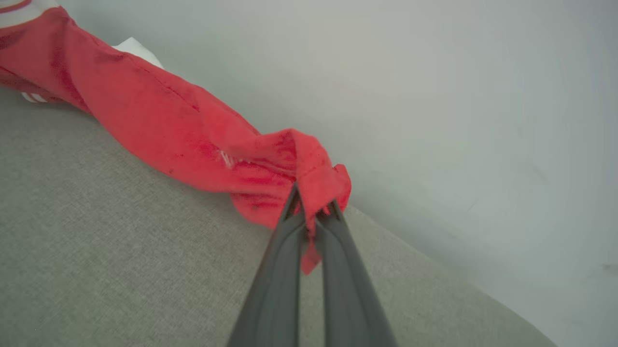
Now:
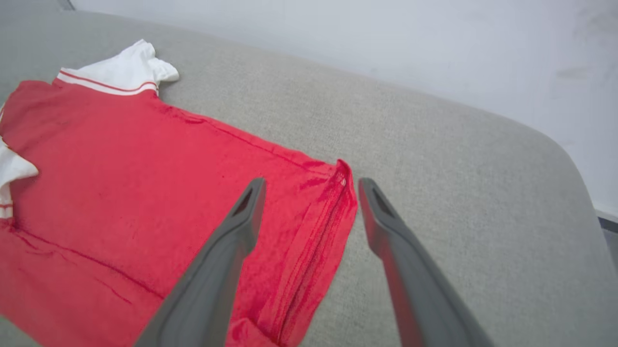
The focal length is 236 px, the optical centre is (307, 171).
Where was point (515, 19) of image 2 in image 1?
[568, 198]
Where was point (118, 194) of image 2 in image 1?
out of view
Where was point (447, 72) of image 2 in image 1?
[455, 217]
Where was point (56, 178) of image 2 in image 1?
out of view
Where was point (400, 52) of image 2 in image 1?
[404, 175]
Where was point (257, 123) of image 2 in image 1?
out of view
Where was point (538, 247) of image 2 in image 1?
out of view
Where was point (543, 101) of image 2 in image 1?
[557, 286]
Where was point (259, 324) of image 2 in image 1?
out of view
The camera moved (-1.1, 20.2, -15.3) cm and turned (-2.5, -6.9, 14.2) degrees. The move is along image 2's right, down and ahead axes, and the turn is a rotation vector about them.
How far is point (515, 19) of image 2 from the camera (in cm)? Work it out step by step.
In image 1: (568, 198)
Lens distortion: too large to triangulate
Estimated depth ~ 38.4 cm
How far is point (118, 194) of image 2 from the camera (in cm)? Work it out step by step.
In image 1: out of view, so can't triangulate
Estimated depth ~ 22.4 cm
